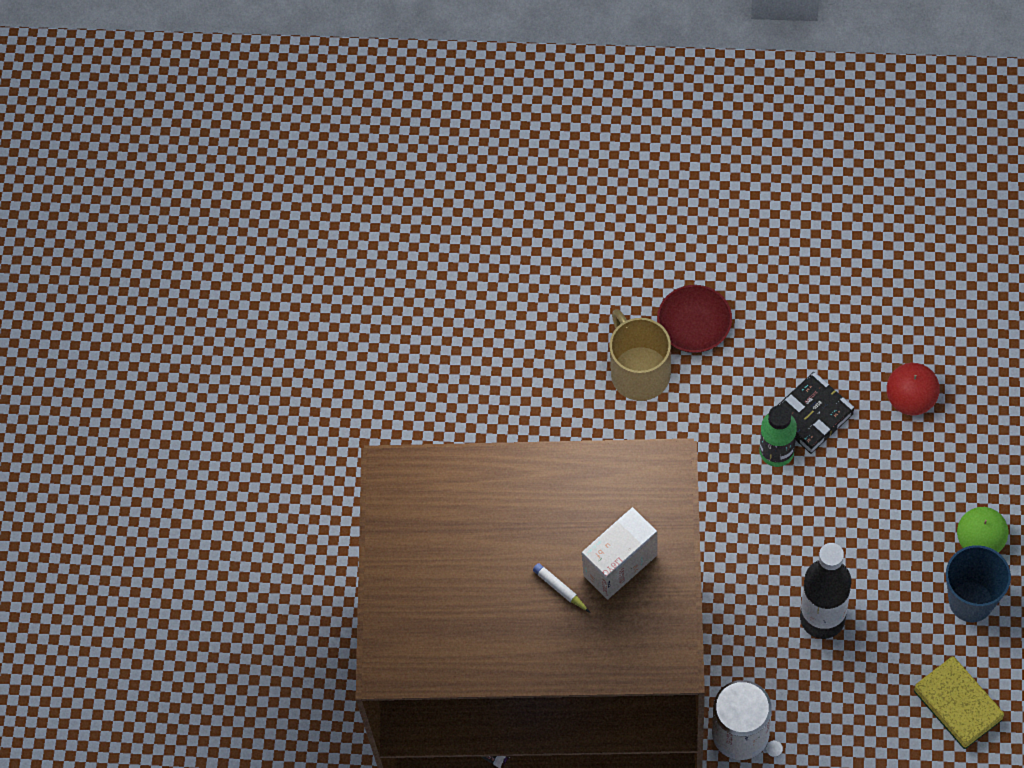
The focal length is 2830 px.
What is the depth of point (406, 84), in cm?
411.6
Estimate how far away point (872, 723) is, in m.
3.679
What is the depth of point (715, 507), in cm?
381.5
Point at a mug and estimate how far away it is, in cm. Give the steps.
Pixel: (639, 357)
Endpoints: (640, 318), (640, 400)
Apparent span = 400 - 318 = 82 px
Real span ≈ 11.3 cm
Distance = focal length * real span / apparent span = 2830 * 11.3 / 82 = 390.0 cm
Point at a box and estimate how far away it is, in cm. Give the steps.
Pixel: (619, 553)
Endpoints: (589, 580), (650, 526)
Apparent span = sqrt((650 - 589)^2 + (580 - 526)^2) = 81 px
Real span ≈ 9.7 cm
Distance = focal length * real span / apparent span = 2830 * 9.7 / 81 = 338.9 cm
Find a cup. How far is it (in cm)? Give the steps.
Pixel: (976, 582)
Endpoints: (978, 545), (978, 621)
Apparent span = 621 - 545 = 76 px
Real span ≈ 10.0 cm
Distance = focal length * real span / apparent span = 2830 * 10.0 / 76 = 372.4 cm
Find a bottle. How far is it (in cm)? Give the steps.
Pixel: (826, 594)
Endpoints: (803, 587), (849, 594)
Apparent span = sqrt((849 - 803)^2 + (594 - 587)^2) = 47 px
Real span ≈ 5.9 cm
Distance = focal length * real span / apparent span = 2830 * 5.9 / 47 = 355.3 cm
